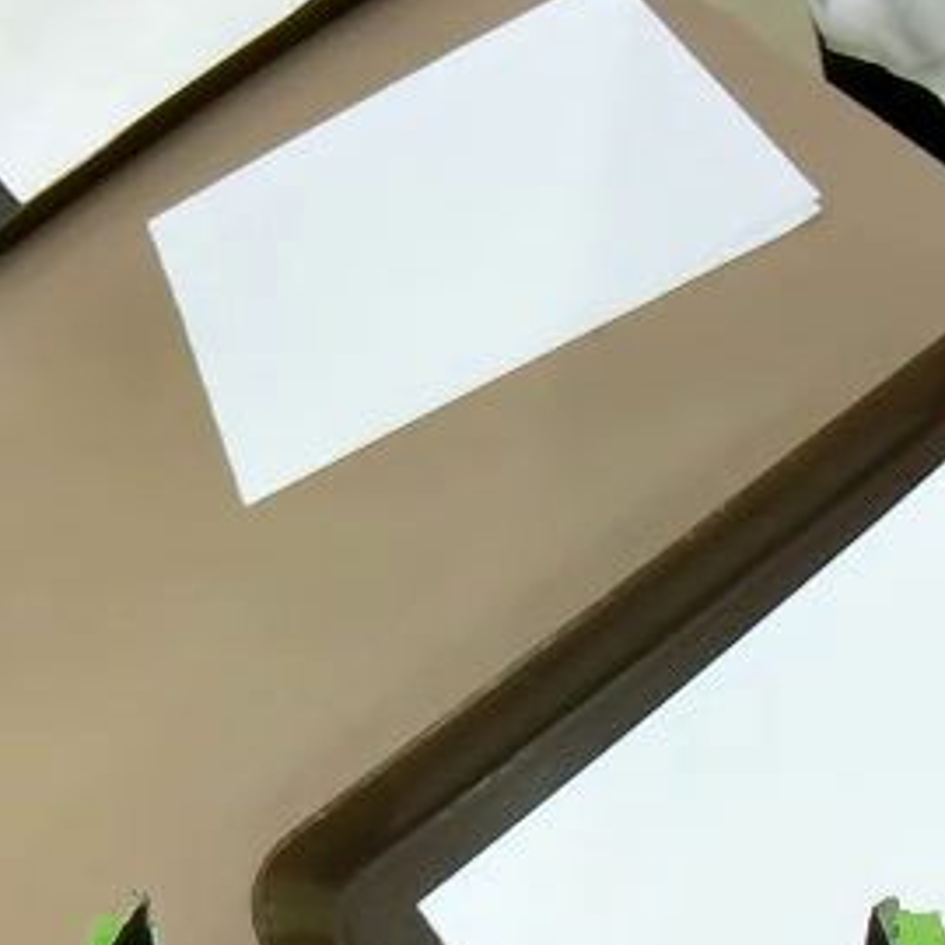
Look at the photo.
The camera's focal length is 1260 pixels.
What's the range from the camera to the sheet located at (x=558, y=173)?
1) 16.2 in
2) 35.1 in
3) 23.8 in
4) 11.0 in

3)

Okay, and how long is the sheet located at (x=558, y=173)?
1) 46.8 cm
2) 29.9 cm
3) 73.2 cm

2)

